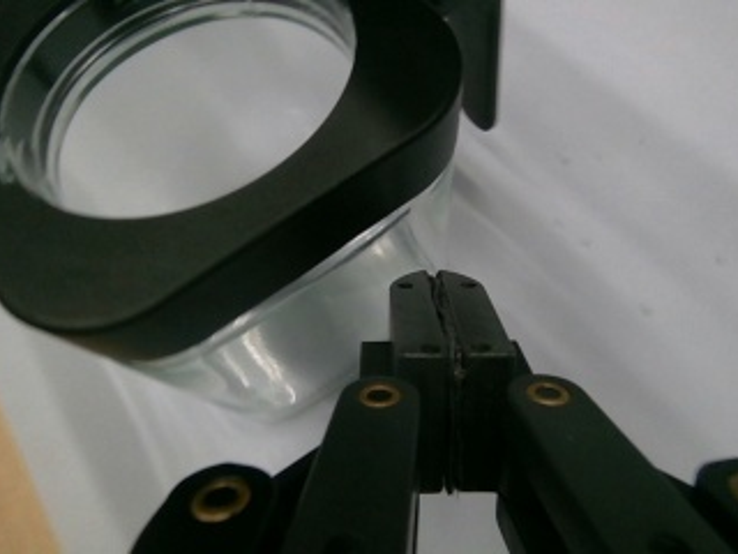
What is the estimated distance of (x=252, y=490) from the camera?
0.06m

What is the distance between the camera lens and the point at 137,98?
19.3 cm

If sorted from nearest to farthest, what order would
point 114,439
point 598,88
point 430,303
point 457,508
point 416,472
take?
point 416,472 < point 430,303 < point 457,508 < point 114,439 < point 598,88

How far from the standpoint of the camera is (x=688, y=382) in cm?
13.1

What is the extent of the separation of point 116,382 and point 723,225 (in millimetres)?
188

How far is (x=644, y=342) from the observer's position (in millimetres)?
136

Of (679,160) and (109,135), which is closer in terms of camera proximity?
(679,160)

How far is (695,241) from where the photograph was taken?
14.5 cm

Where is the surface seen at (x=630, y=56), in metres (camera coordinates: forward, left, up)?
(0.174, -0.093, 0.079)

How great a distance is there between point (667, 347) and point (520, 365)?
78 mm

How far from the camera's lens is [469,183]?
16.1 cm

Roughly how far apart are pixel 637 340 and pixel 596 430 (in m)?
0.09

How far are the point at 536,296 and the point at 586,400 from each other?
7.9 cm

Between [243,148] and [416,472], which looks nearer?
[416,472]

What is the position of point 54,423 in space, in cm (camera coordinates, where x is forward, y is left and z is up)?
(15.1, 9.3, -4.3)

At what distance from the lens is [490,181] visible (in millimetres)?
161

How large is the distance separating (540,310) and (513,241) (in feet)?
0.08

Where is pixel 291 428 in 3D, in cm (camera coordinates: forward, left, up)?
(13.7, 2.1, -4.1)

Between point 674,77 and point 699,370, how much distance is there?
10.3cm

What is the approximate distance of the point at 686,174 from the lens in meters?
0.15

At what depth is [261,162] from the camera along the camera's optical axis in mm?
174

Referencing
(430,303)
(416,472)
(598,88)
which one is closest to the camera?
(416,472)

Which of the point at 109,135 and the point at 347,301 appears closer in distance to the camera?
the point at 347,301
